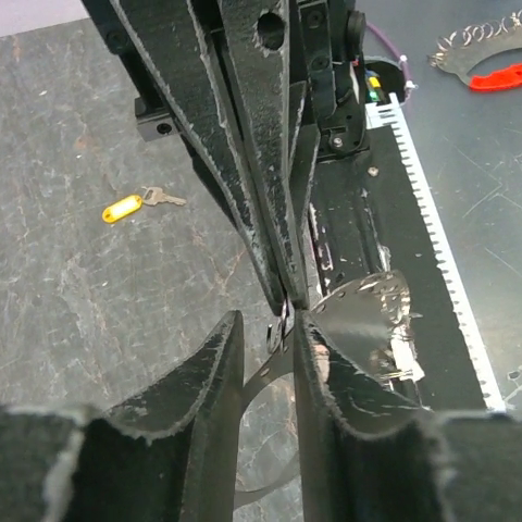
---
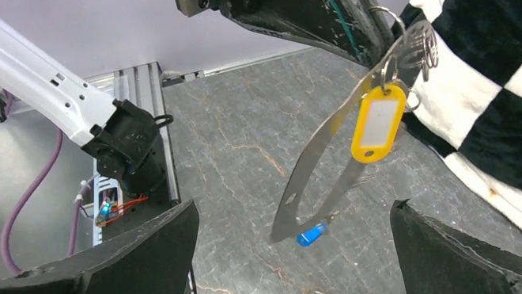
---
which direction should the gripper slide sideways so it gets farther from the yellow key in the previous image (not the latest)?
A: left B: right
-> B
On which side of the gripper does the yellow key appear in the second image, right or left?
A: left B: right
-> B
